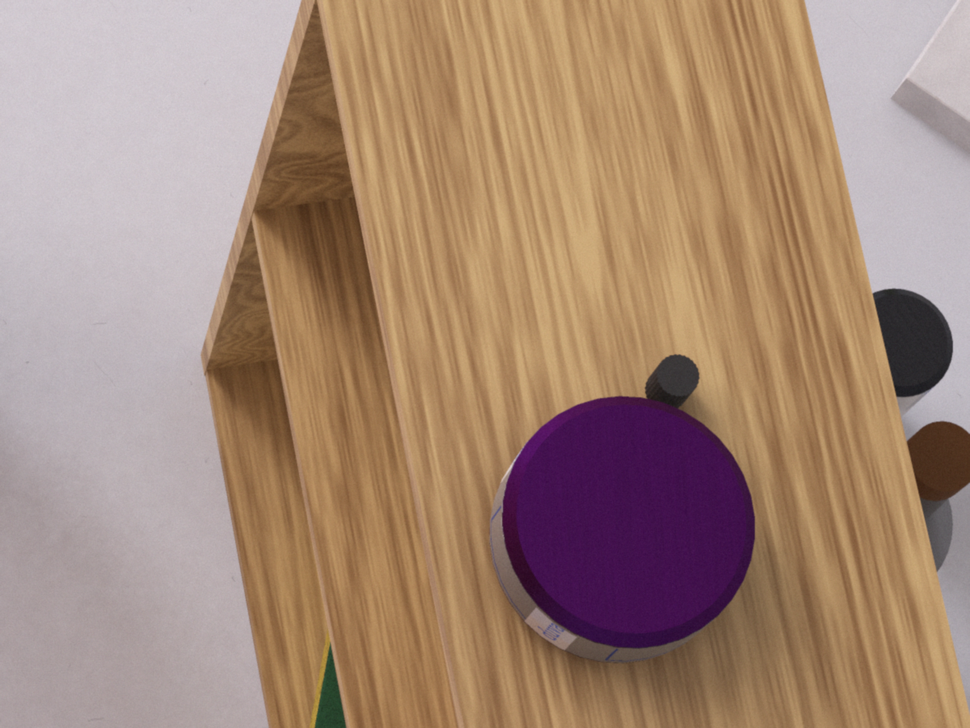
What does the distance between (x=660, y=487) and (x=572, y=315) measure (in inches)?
3.15

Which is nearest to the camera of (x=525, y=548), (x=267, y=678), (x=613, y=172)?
(x=525, y=548)

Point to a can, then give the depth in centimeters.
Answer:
[622,529], 110.4 centimeters

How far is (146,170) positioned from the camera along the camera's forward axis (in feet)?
5.533

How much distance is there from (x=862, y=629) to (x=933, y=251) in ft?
2.048

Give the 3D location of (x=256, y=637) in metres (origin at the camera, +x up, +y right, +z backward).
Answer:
(-0.131, -0.110, -1.621)

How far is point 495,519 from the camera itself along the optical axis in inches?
43.99

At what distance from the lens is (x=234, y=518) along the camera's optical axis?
5.363 feet

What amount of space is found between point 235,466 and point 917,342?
0.335 meters

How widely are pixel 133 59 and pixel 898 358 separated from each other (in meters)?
0.419

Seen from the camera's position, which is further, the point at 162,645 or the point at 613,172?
the point at 162,645

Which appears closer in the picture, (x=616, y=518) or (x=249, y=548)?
(x=616, y=518)

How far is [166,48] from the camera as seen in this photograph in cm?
170.5

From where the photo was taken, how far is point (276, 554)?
1.633 meters

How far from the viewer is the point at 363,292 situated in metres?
1.412

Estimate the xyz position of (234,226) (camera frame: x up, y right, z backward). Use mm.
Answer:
(69, -126, -1686)

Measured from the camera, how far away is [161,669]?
162.0 centimetres

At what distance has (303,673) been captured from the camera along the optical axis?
63.76 inches
